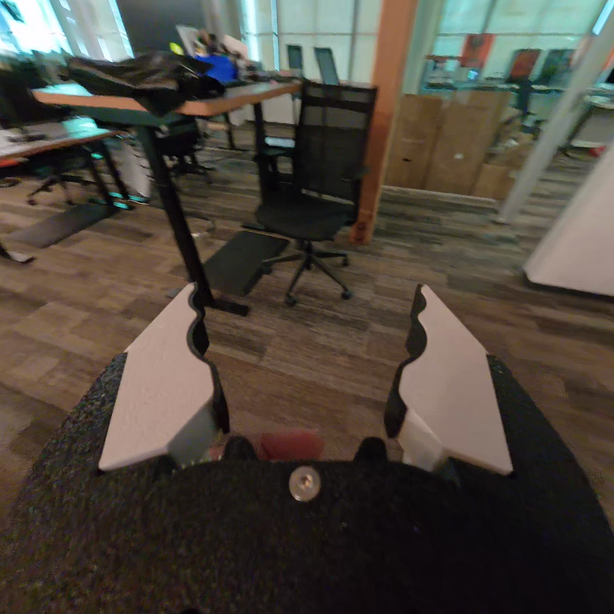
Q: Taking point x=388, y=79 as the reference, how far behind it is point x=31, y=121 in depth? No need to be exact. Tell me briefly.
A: How much farther point x=31, y=121 is than point x=388, y=79 from the camera: 0.8 m.
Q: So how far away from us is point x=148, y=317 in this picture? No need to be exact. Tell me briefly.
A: Seen from the camera, point x=148, y=317 lies at a depth of 1.6 m.
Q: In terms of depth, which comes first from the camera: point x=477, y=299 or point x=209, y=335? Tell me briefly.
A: Of point x=477, y=299 and point x=209, y=335, the lower depth value goes to point x=209, y=335.
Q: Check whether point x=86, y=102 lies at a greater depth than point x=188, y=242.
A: No.
